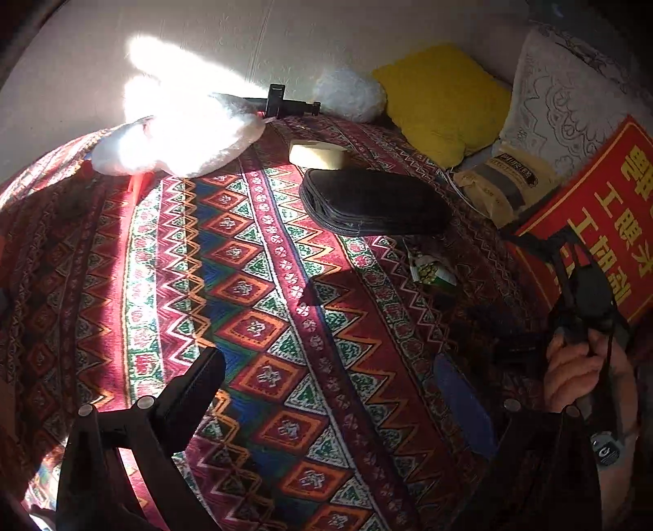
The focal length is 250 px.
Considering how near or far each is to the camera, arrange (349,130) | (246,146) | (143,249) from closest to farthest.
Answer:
(143,249)
(246,146)
(349,130)

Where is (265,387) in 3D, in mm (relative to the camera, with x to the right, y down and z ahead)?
(-37, 68, 143)

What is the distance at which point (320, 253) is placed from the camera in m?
0.22

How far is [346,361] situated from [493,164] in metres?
0.52

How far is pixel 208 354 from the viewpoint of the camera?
9.2cm

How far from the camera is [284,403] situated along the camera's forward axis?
0.459 ft

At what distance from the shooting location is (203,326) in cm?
15.4

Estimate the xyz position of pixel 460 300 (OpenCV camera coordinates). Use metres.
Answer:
(0.141, 0.024, 0.234)

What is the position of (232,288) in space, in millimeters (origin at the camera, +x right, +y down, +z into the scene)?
(-69, 9, 177)

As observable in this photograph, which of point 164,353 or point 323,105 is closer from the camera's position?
point 164,353

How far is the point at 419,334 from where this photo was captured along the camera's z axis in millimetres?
196

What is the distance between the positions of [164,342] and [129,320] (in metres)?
0.03

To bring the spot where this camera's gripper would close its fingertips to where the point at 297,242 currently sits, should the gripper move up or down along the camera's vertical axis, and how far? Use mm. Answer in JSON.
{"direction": "up", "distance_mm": 65}

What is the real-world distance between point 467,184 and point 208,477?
0.56m

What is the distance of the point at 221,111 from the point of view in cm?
18.3

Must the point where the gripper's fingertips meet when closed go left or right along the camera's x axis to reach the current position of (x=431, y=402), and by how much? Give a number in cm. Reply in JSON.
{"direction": "right", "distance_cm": 8.0}

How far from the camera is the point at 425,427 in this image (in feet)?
0.49

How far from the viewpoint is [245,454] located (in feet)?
0.37

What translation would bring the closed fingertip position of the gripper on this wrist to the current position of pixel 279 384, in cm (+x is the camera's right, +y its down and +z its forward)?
(-2.9, 3.3, 1.5)

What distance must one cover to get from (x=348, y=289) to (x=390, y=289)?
0.04 metres

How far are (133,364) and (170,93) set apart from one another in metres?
0.58

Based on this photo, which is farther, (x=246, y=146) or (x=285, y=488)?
(x=246, y=146)

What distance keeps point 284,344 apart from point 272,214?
128 millimetres

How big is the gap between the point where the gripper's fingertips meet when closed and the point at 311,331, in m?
0.04

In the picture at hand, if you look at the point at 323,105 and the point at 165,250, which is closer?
the point at 165,250

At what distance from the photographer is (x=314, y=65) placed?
0.45 m

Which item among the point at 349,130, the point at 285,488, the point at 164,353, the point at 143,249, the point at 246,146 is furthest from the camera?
the point at 349,130
